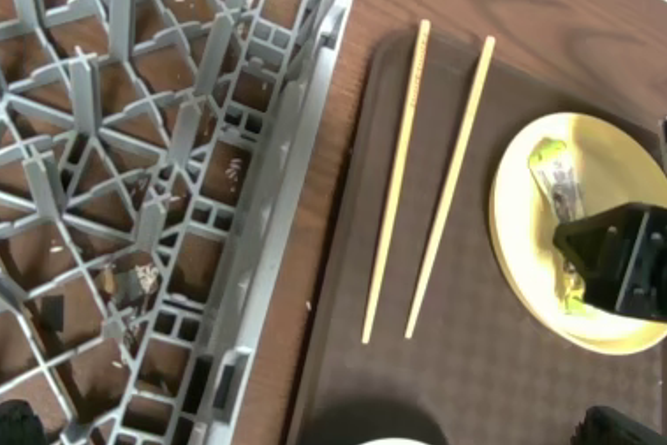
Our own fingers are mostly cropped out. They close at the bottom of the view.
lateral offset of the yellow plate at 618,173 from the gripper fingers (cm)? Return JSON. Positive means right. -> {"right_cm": 24.9}
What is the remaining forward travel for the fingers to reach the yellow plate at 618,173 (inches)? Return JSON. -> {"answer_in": 14.3}
